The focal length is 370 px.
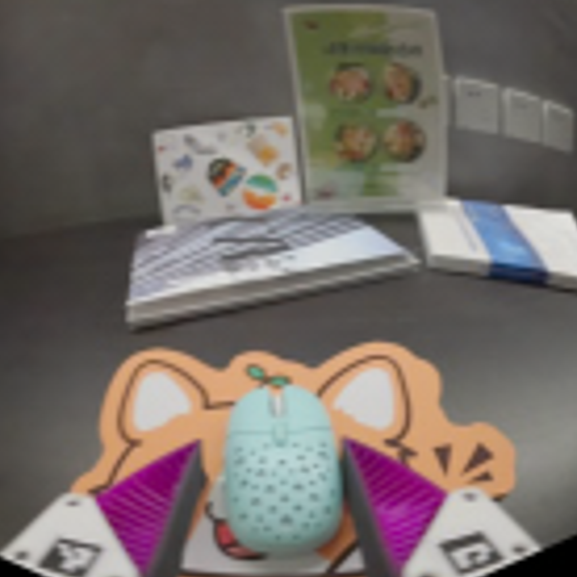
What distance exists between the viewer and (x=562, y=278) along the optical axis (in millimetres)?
349

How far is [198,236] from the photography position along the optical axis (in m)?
0.467

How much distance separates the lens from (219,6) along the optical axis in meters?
0.428

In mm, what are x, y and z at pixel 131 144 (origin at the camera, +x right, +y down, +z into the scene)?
(-255, -243, 535)

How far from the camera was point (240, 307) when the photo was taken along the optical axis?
34.4 centimetres

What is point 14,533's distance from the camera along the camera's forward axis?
0.131 m

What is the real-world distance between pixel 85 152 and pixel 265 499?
0.621 meters

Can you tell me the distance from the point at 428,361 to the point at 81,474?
0.866 feet

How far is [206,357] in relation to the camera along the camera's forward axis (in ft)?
0.932

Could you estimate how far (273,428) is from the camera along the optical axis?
6.21 inches

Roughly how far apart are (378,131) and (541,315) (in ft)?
1.046

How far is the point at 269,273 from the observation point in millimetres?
365

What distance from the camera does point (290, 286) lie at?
14.01 inches

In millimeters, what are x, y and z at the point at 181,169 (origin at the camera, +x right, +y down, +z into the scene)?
(-156, -179, 508)

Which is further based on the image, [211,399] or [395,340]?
[395,340]

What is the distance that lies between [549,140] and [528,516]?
66.0 cm

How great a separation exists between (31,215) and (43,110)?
21.5 cm

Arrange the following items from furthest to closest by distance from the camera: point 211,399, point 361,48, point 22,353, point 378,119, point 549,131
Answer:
point 549,131
point 378,119
point 361,48
point 22,353
point 211,399

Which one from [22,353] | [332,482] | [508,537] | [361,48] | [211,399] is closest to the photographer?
[508,537]

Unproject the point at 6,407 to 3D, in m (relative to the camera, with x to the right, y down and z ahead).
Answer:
(-0.232, 0.097, 0.222)

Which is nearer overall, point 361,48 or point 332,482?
point 332,482

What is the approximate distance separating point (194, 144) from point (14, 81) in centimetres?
41.3

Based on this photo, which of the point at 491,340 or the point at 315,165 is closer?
the point at 491,340
